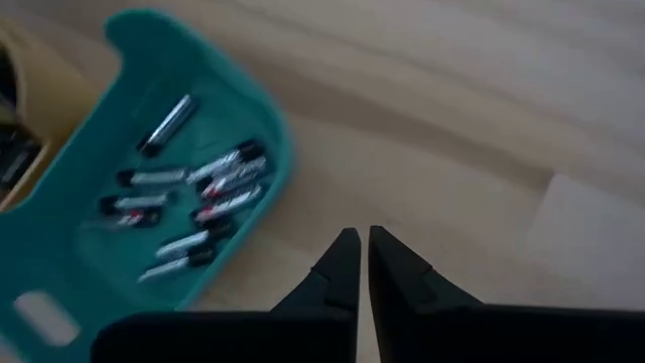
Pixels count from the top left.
What's the depth of point 562,212 in this frame in centimeters?
Answer: 16.8
Find the distance between point 67,157 and the camera. (in centimeters)
Answer: 18.0
Along the viewing direction, how far away is point 555,40 in centimeters?
Answer: 16.9
Need depth of point 393,128 from the camera. (in centimeters)
Answer: 18.0
What distance separates point 464,47 from the camera in centimeters?
Answer: 17.5
Distance between point 67,157 and point 555,40 please
(in centimeters)
Answer: 27.1
How far would I have to move to get from point 464,47 to point 393,128 in a straight line in centimeters?
Answer: 5.7
